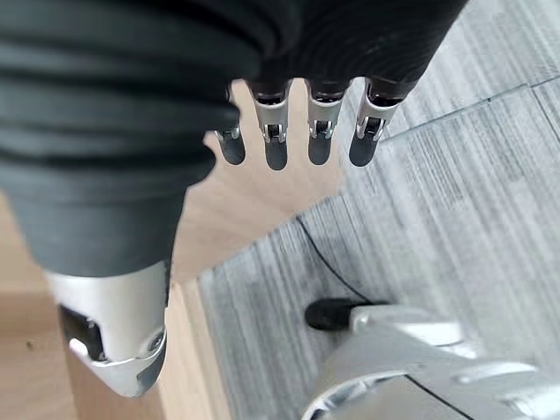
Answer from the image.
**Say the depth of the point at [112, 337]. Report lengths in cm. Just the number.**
7.3

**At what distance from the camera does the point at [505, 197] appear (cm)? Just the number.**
57.1

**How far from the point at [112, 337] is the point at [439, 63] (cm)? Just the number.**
77.3

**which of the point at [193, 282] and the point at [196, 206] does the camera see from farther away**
point at [193, 282]

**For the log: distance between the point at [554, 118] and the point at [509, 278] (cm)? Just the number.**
32.7

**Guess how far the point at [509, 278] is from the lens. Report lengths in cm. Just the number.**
54.7

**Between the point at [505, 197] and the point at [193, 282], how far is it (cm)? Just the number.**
68.4

